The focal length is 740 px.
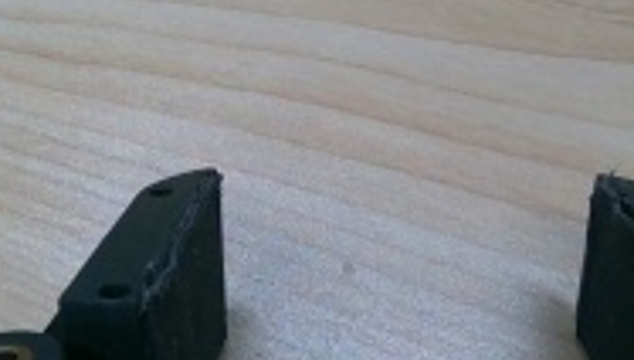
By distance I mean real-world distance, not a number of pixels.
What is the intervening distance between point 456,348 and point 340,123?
46 millimetres

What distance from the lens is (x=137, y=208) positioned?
8.8 cm

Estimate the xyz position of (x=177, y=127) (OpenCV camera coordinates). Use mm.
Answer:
(-25, -9, 134)

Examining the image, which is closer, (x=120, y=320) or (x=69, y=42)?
(x=120, y=320)

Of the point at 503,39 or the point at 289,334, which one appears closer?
the point at 289,334

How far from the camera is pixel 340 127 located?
0.436ft

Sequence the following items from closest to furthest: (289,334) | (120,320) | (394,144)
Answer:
(120,320), (289,334), (394,144)

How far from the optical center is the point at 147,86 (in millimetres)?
140

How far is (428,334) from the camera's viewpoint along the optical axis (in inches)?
4.30

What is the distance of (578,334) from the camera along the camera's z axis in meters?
0.11

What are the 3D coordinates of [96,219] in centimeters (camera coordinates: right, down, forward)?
(-3.6, 0.7, 12.2)

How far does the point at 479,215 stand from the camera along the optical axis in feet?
0.40

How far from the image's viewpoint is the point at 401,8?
0.15 meters

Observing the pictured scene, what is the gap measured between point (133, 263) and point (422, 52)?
0.280 ft

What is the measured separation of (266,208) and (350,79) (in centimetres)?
3.2

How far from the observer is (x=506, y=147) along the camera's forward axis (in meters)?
0.13

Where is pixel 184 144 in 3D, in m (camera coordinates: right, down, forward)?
(-0.023, -0.006, 0.131)

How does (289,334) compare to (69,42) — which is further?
(69,42)

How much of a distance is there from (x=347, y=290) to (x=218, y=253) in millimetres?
26

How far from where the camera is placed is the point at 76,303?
69 millimetres

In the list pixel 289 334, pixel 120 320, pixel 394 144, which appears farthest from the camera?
pixel 394 144

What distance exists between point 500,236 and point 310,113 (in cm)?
4.1

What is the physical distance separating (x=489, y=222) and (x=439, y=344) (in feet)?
0.08
